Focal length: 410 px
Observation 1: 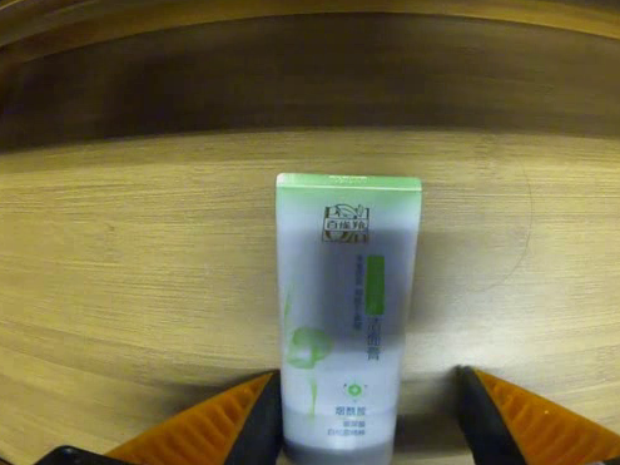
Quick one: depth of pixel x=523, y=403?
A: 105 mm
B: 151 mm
A: 105 mm

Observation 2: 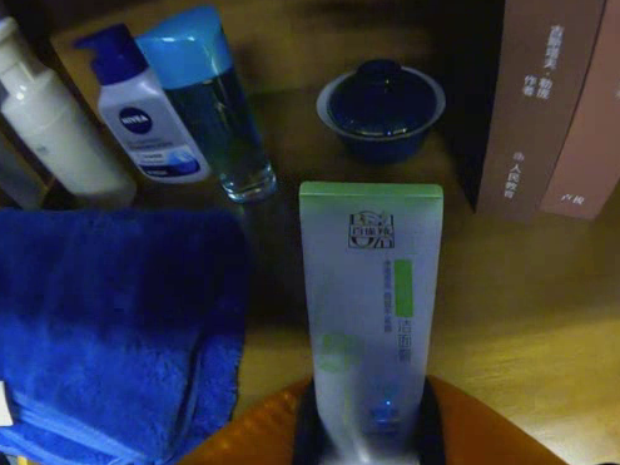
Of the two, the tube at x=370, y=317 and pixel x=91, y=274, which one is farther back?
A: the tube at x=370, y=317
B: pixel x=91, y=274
B: pixel x=91, y=274

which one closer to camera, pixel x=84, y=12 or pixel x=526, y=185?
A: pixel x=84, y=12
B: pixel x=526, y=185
B: pixel x=526, y=185

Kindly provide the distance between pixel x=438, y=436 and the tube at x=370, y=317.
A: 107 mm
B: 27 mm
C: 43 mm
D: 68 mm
C: 43 mm

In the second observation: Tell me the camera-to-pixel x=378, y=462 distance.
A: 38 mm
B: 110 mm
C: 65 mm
B: 110 mm

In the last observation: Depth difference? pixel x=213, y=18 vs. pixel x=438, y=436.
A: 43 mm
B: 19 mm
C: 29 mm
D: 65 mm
D: 65 mm

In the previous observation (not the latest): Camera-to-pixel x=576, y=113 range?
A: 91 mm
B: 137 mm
B: 137 mm

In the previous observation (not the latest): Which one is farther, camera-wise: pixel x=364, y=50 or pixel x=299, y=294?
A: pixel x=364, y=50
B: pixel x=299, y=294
A: pixel x=364, y=50

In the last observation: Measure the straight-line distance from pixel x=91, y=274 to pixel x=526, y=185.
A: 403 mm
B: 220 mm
B: 220 mm

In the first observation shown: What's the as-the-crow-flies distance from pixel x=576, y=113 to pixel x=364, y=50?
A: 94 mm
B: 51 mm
A: 94 mm

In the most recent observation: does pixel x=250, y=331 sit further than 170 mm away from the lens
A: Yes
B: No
A: Yes

